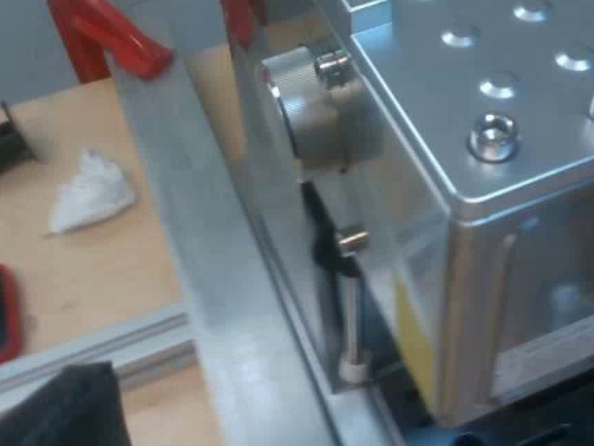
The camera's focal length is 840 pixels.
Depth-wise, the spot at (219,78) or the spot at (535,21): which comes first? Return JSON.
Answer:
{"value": "spot at (535,21)"}
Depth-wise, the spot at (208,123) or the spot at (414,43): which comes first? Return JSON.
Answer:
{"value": "spot at (414,43)"}
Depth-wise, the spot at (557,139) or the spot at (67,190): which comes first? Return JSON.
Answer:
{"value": "spot at (557,139)"}
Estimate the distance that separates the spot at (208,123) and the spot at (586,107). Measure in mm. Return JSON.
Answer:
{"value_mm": 423}
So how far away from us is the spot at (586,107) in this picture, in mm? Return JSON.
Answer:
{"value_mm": 167}
